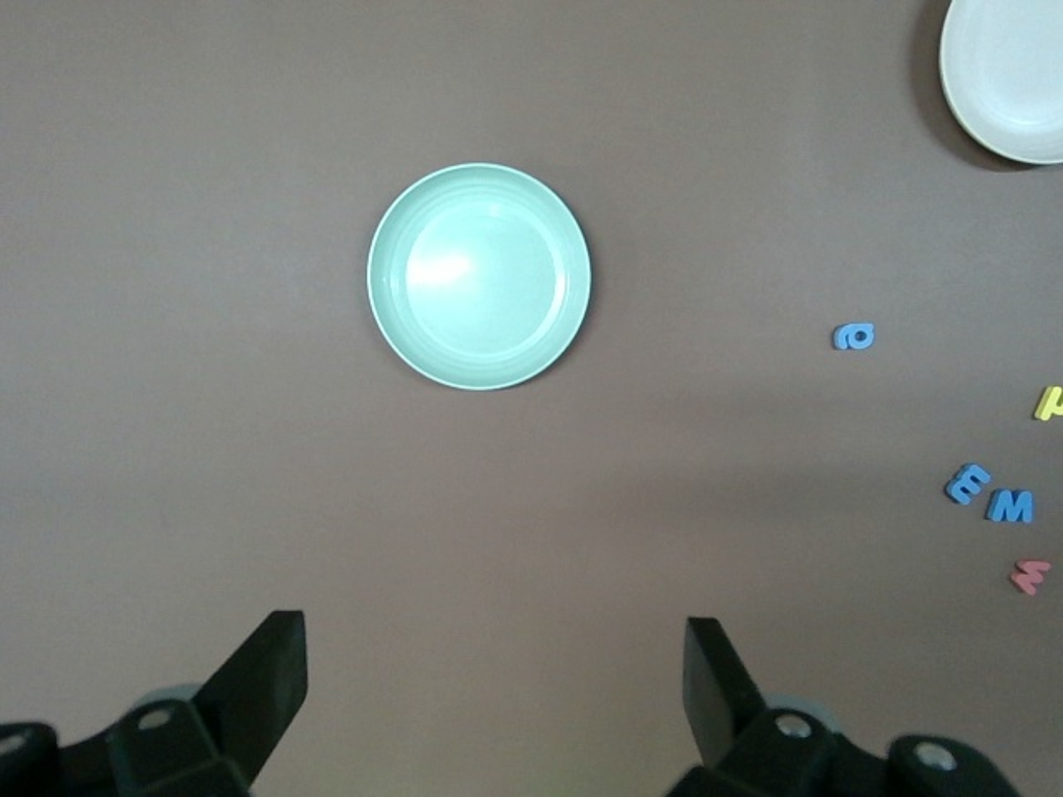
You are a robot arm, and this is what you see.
- For a 0.09 meters opening, is the green plate near 479,278 narrow enough?
Options: No | Yes
- No
- How far away from the viewer does the cream plate near 1004,75 sit?
Options: 0.238 meters | 0.365 meters | 0.155 meters | 0.560 meters
- 0.560 meters
